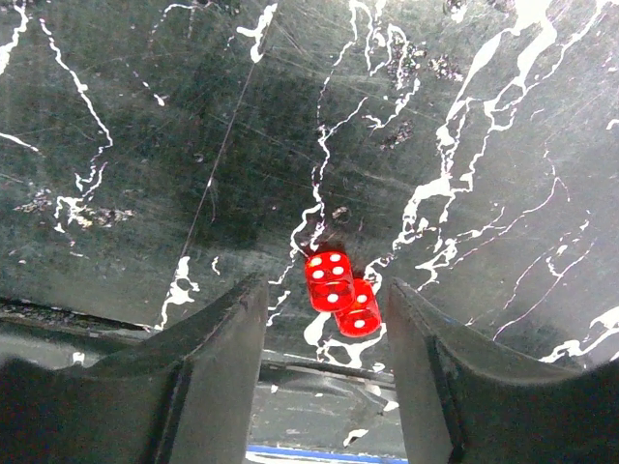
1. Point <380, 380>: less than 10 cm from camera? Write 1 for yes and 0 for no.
0
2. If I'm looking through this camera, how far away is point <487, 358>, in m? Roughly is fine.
0.08 m
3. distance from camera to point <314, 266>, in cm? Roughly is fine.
17 cm
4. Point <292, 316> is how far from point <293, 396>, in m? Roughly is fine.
0.07 m
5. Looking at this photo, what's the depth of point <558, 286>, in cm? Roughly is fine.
19 cm
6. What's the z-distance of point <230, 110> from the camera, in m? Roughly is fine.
0.13 m
